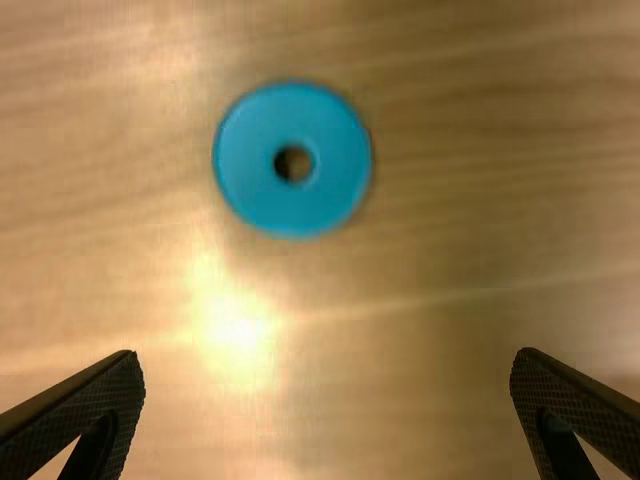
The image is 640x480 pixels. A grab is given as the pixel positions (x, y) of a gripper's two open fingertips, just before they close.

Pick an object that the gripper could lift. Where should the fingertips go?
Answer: [[220, 86], [360, 230]]

